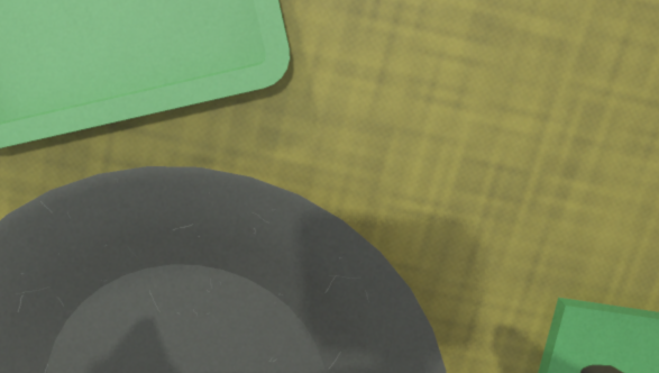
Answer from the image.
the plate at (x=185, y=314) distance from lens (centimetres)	21.4
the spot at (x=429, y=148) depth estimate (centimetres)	20.9
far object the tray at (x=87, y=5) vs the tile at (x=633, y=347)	tile
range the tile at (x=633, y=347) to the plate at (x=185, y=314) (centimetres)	13.7
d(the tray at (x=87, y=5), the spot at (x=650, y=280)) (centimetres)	18.6
